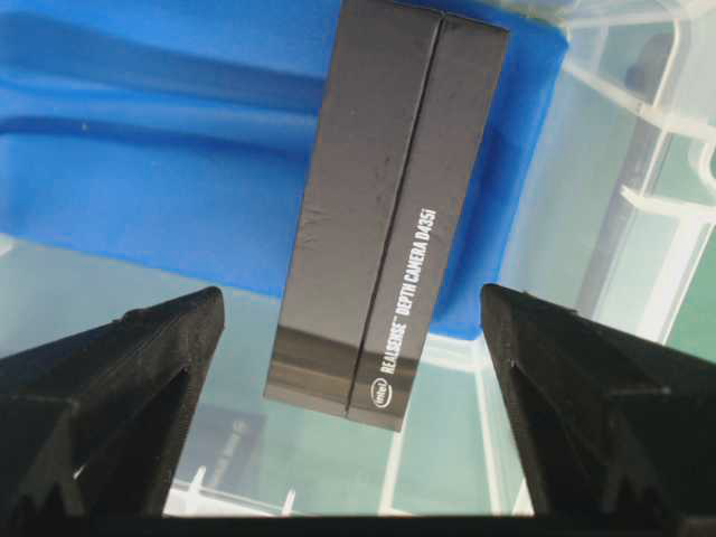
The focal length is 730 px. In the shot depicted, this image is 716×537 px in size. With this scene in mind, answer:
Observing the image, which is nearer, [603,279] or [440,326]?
[603,279]

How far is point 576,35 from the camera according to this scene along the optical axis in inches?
11.47

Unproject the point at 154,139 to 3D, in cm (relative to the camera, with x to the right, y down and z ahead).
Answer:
(-9.0, -6.3, 32.9)

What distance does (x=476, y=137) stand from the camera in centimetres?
23.3

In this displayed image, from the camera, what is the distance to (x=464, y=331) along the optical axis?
1.136ft

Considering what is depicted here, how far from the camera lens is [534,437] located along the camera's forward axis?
129 millimetres

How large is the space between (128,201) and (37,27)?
0.275 feet

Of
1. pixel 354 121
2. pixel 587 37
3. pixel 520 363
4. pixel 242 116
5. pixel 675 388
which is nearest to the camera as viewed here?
pixel 675 388

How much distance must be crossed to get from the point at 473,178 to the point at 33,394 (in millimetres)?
252

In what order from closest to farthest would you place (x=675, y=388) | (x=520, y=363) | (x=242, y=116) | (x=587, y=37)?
(x=675, y=388) < (x=520, y=363) < (x=587, y=37) < (x=242, y=116)

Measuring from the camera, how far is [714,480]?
0.078m

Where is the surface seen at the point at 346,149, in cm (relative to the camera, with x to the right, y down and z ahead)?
(-0.2, -4.2, 23.9)

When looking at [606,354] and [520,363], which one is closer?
[606,354]

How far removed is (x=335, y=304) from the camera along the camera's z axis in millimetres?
254

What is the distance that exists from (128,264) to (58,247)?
37 mm

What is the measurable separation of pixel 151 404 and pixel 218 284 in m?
0.226

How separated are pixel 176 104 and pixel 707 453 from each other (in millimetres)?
288

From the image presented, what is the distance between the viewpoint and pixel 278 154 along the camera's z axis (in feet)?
1.072

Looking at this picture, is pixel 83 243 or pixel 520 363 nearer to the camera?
pixel 520 363

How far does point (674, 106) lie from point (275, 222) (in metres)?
0.194

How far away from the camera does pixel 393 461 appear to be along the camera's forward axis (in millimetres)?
314

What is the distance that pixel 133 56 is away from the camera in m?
0.318

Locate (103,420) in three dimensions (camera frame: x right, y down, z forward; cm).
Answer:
(-3.6, 2.0, 10.4)
